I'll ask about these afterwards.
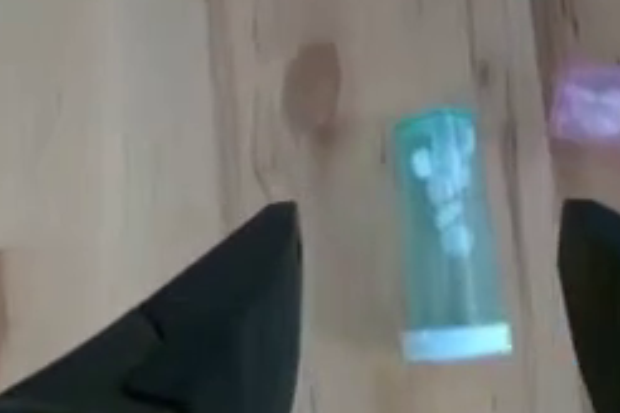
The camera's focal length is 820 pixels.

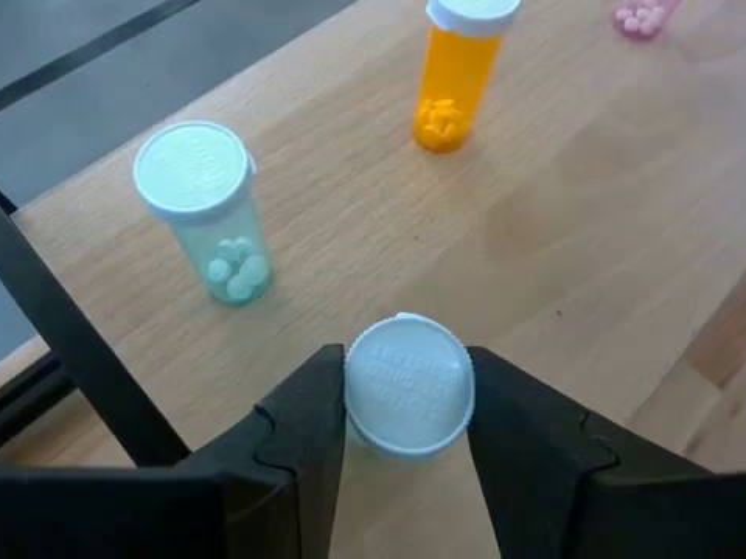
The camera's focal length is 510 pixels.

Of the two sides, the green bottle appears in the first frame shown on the right.
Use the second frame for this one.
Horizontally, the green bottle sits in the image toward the left.
